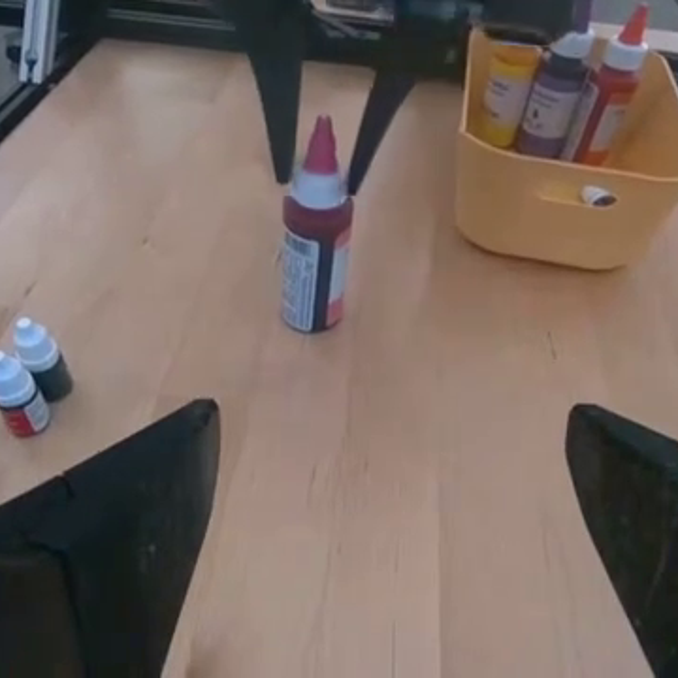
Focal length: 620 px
[request] Estimate how far from the lens the red-capped bottle is.
[reply] Approximately 298 millimeters.
[request] Width of the red-capped bottle please.
[reply] Approximately 33 millimeters.
